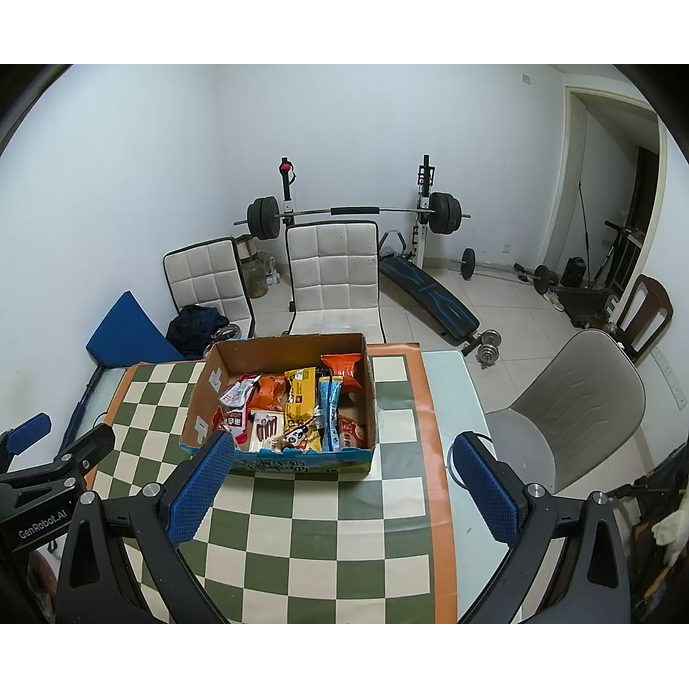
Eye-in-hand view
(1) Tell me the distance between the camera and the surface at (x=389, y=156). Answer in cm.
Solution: About 160.6 cm.
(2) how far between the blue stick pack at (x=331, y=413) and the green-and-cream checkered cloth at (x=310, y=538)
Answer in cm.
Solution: About 23.2 cm.
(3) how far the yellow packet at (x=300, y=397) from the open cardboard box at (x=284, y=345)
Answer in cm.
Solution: About 12.0 cm.
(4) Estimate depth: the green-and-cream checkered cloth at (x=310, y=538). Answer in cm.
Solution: About 37.9 cm.
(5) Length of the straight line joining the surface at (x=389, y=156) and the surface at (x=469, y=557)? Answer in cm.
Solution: About 229.9 cm.
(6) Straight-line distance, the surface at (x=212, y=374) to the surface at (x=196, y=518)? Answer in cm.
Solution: About 52.3 cm.
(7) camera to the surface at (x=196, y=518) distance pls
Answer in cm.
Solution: About 7.2 cm.
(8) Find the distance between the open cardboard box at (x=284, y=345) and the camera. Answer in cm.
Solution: About 56.5 cm.
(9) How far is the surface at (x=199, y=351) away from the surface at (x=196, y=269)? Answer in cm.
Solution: About 39.7 cm.
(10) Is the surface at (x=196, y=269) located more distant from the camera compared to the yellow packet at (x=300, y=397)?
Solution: Yep.
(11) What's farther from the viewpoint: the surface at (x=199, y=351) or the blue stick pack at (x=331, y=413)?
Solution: The surface at (x=199, y=351).
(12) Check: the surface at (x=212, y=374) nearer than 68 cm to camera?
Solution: Yep.
